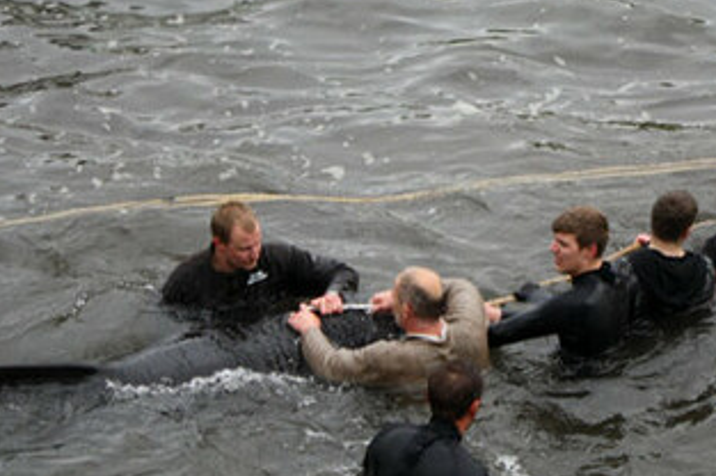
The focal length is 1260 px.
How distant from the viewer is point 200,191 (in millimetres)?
11316

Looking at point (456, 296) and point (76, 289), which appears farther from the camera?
point (76, 289)

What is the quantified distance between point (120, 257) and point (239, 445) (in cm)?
292

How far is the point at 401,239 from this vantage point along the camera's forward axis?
10.6 m

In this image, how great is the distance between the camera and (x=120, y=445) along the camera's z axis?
770 cm

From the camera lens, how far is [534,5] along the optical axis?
50.9 ft

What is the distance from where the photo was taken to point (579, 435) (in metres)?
7.80

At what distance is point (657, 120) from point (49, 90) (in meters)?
6.22

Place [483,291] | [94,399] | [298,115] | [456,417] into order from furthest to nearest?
[298,115], [483,291], [94,399], [456,417]

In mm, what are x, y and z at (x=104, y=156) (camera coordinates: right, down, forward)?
(-2341, -748, 11917)

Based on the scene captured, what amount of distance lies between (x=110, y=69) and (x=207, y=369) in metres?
6.34

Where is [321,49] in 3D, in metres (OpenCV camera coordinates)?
(-0.41, -2.15, 14.51)

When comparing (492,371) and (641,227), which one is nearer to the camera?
(492,371)

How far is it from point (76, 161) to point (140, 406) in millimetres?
4422

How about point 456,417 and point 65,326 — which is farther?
point 65,326

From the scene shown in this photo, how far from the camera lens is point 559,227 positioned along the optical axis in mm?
8037

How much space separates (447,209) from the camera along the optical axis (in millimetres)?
11043

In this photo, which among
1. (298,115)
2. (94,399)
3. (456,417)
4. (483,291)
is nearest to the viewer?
(456,417)

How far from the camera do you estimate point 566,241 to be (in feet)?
26.4

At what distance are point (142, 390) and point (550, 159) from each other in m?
5.35

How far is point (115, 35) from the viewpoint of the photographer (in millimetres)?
14513

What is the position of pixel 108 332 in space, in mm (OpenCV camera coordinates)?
(-1772, 681, 9128)

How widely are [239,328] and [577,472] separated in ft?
8.23
